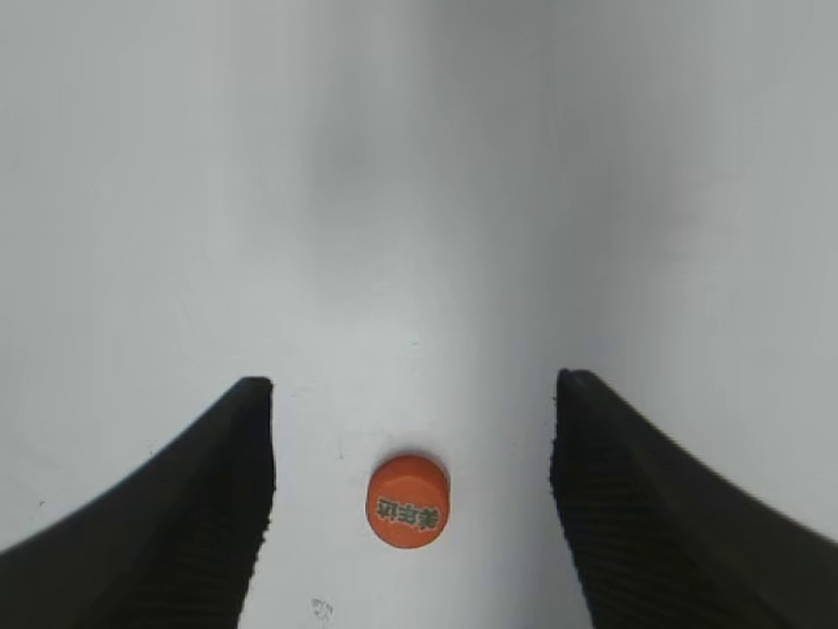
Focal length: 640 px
For this image, determine the depth of the cap at column 409, row 499. (Unit: m) Answer in a sentence.
The depth of the cap at column 409, row 499 is 0.216m.
Teleop question: on the wrist feed, do I drive up or down to aim at the cap at column 409, row 499? Answer in a sentence.
In my own camera frame, to point at the cap at column 409, row 499 I have to go down.
